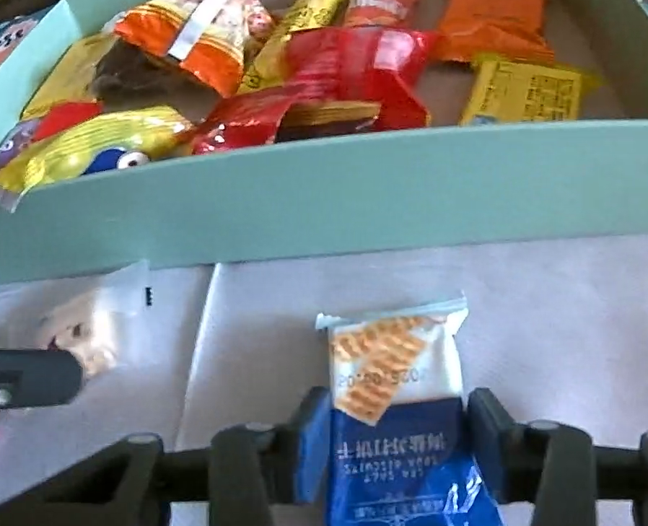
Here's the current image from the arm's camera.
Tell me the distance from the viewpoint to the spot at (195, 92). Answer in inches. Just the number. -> 12.1
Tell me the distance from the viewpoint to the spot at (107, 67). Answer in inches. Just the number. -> 12.4
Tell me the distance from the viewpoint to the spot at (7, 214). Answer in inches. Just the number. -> 8.2
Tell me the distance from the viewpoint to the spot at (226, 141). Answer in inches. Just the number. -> 9.2
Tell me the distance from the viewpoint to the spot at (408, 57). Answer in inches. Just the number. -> 9.8
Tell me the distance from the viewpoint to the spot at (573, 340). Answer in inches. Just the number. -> 6.9
